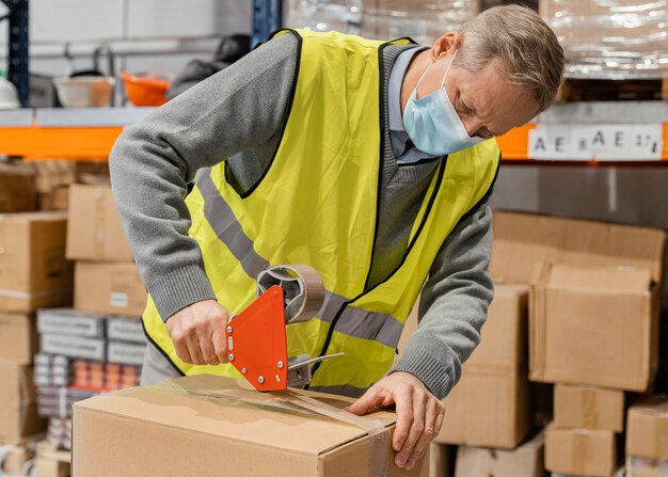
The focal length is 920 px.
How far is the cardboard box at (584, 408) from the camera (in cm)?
278.1
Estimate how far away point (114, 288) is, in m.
3.457
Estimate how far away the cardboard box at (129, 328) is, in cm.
341.2
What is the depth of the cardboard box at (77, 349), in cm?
348.0
